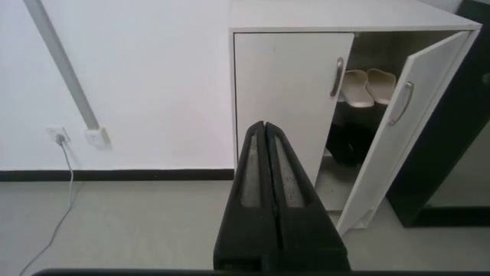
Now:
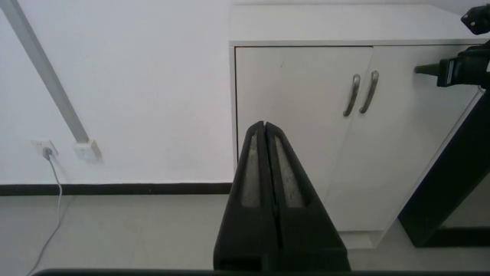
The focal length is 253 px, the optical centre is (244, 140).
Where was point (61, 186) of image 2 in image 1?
[73, 172]
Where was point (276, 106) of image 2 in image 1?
[270, 87]
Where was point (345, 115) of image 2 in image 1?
[332, 95]
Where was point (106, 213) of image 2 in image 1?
[114, 197]
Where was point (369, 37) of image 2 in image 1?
[350, 25]
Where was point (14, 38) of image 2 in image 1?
[34, 31]
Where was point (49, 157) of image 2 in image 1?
[62, 143]
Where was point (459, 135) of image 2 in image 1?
[440, 119]
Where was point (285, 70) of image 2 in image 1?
[278, 54]
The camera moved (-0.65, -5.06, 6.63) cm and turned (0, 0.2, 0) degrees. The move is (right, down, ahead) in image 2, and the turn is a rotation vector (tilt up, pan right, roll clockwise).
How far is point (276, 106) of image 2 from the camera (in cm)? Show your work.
In image 1: (270, 87)
Lens distortion: small
With the camera's turn undone = (270, 87) rotated by (0, -0.2, 0) degrees = (269, 87)
Disparity in y = 87 - 106 = -19 px
Pixels from centre = 87 - 140 = -53 px
Depth = (focal length × move down - pixels from centre × move ahead) / disparity = (253 × (-5.06) - (-53) × 6.63) / (-19) = (-1280.18 - (-351.39)) / (-19) = -928.79 / (-19) = 48.9 cm
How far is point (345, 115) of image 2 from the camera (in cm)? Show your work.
In image 1: (332, 95)
Lens distortion: small
With the camera's turn undone = (332, 95) rotated by (0, -0.2, 0) degrees = (331, 95)
Disparity in y = 95 - 115 = -20 px
Pixels from centre = 95 - 140 = -45 px
Depth = (focal length × move down - pixels from centre × move ahead) / disparity = (253 × (-5.06) - (-45) × 6.63) / (-20) = (-1280.18 - (-298.35)) / (-20) = -981.83 / (-20) = 49.1 cm
